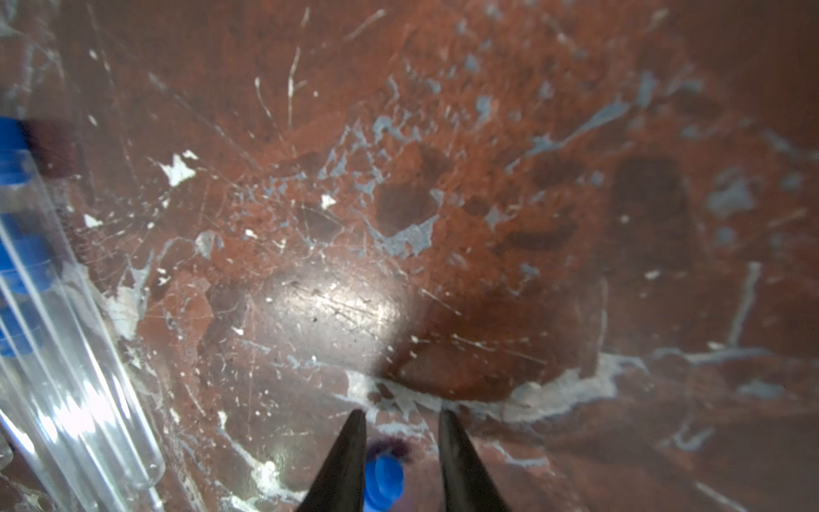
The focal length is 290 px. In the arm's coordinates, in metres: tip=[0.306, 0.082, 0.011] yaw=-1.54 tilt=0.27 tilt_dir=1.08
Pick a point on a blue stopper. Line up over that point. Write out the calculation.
Blue stopper: at (382, 470)
Where the gripper would land: (405, 408)
Offset right in the image ≈ -0.007 m
Offset up in the image ≈ -0.022 m
Image right, in the arm's axes = (cos(yaw), sin(yaw)) = (cos(-1.54), sin(-1.54)) = (0.031, -1.000)
Image up, in the arm's axes = (-sin(yaw), cos(yaw)) = (1.000, 0.031)
Move = offset right × image right + offset up × image up = -0.007 × (0.031, -1.000) + (-0.022) × (1.000, 0.031) = (-0.022, 0.006) m
Goal = tip + move = (0.306, 0.082) + (-0.022, 0.006) = (0.284, 0.088) m
Length of the move = √((-0.022)² + 0.006²) = 0.023 m
Lined up already (within 0.02 m)? 0.023 ≥ 0.02, so no
